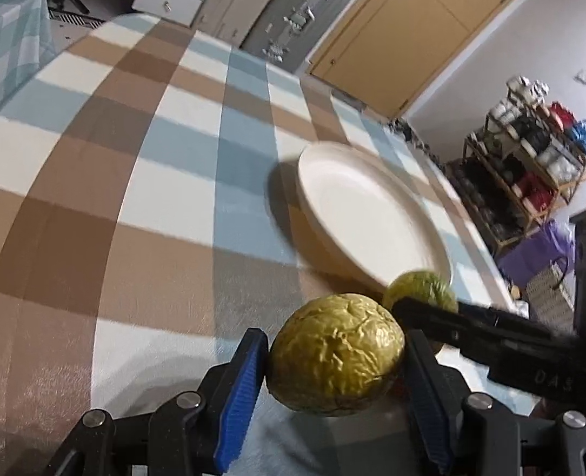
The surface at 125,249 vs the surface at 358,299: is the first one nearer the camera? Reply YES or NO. NO
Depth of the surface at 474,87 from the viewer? 2029 mm
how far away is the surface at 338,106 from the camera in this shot 539 mm
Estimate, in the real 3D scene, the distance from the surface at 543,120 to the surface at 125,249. 1889 mm
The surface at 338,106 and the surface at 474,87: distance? 2150 mm
